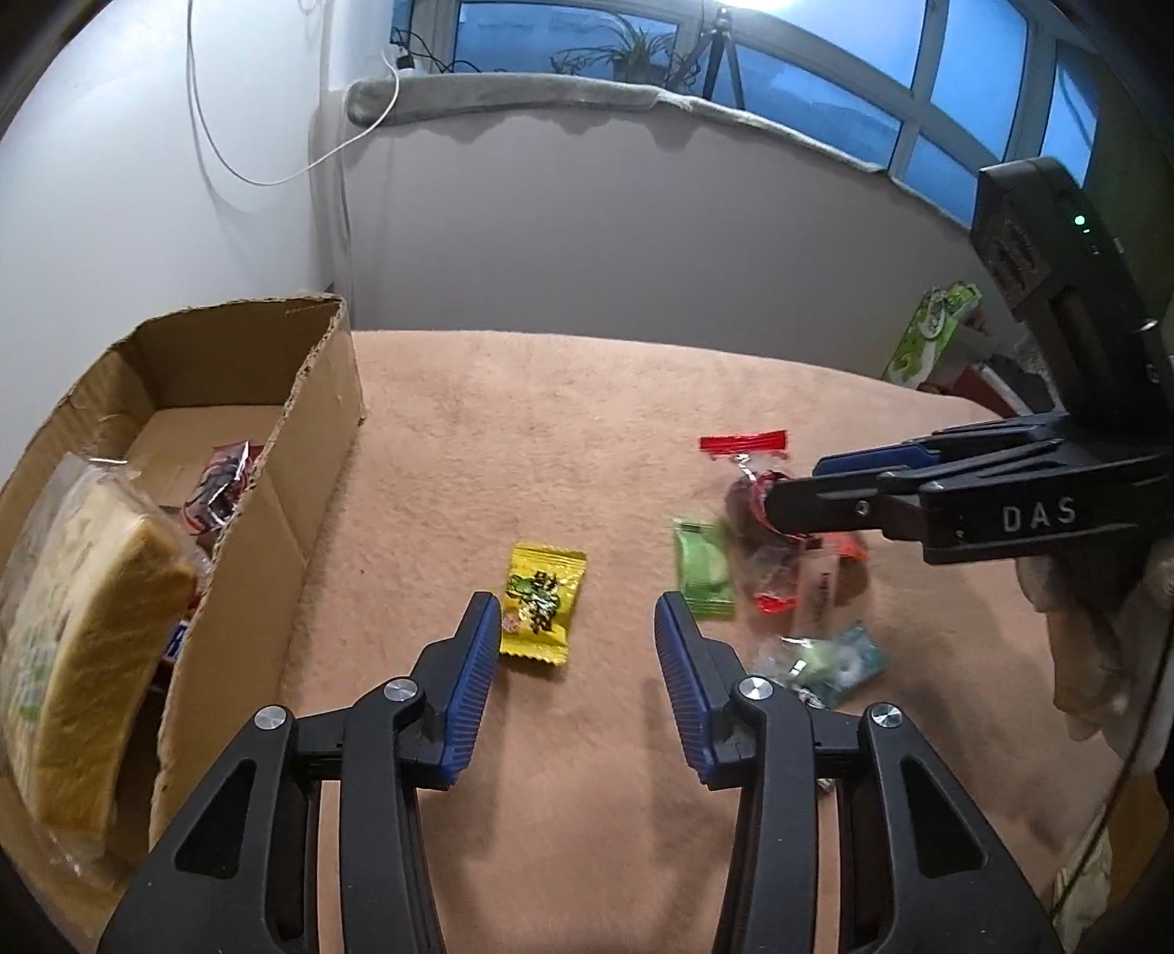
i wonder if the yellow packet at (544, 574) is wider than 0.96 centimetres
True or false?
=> True
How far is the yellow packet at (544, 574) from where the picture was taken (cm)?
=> I'd say 16.0 centimetres.
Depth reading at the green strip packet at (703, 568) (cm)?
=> 17.2 centimetres, roughly.
